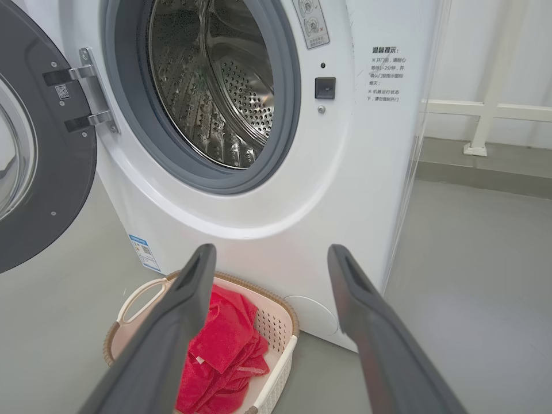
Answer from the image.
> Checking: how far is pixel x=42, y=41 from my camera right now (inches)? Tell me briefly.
16.7 inches or so.
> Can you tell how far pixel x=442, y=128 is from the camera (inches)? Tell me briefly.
49.4 inches, roughly.
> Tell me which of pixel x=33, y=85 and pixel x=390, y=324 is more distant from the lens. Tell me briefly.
Pixel x=33, y=85.
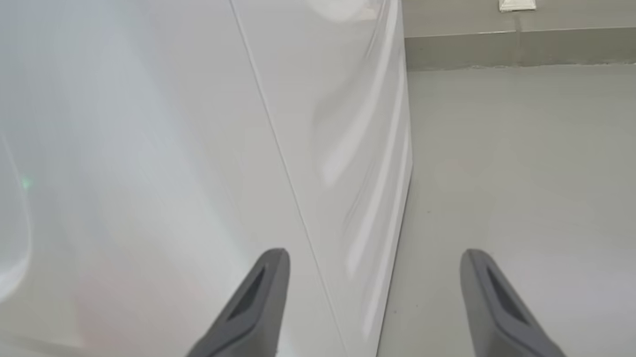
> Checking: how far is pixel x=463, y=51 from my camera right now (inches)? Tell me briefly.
37.6 inches or so.
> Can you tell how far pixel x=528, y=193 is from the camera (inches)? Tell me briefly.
25.1 inches, roughly.
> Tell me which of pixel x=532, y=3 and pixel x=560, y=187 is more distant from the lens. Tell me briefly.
Pixel x=532, y=3.
